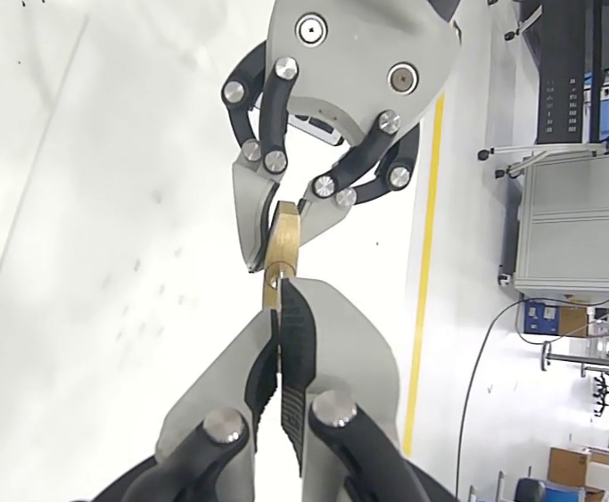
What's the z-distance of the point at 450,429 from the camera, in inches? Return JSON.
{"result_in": 96.3}
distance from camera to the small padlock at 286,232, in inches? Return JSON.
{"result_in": 6.7}
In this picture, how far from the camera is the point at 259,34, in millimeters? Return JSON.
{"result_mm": 367}
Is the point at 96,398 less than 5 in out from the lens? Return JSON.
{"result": false}
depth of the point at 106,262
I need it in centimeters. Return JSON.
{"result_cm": 25.8}
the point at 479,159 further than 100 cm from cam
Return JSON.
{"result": true}
